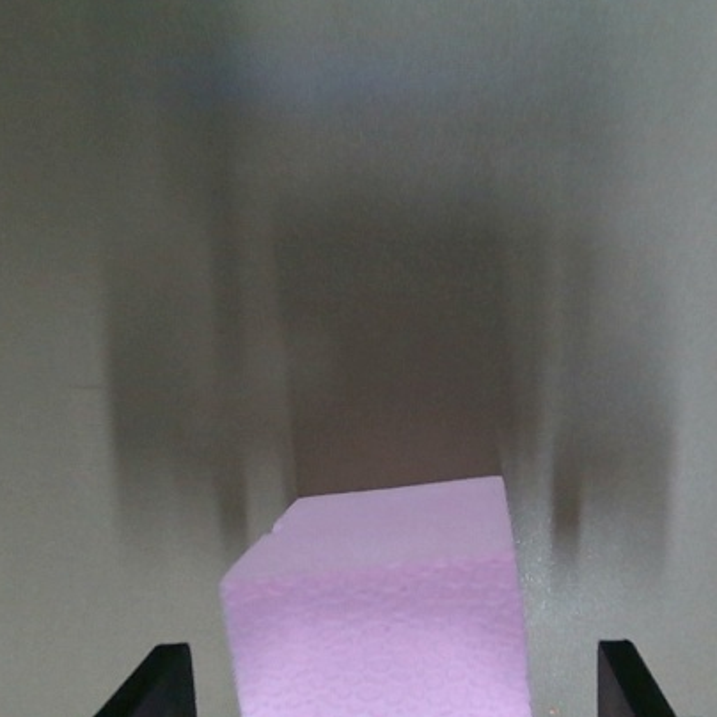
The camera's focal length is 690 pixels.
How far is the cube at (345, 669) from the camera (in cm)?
13.8
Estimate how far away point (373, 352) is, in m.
0.188
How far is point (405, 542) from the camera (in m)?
0.146
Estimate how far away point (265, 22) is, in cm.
17.6
